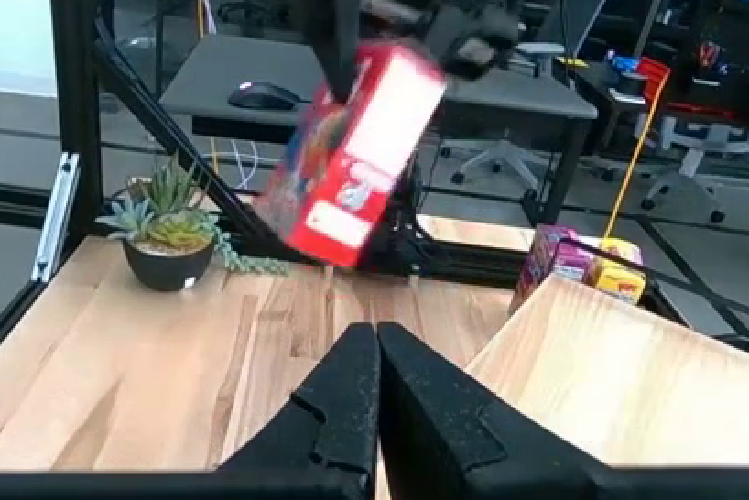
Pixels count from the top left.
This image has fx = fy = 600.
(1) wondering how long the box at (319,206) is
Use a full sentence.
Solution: The true length of the box at (319,206), not its pixel size, is 125 mm.
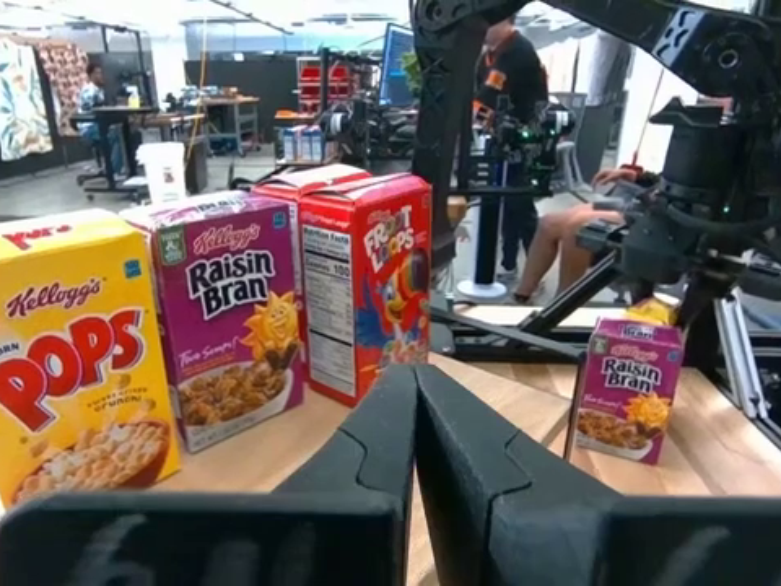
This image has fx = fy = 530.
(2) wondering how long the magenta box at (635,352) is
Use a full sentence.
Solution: The true length of the magenta box at (635,352), not its pixel size, is 128 mm.
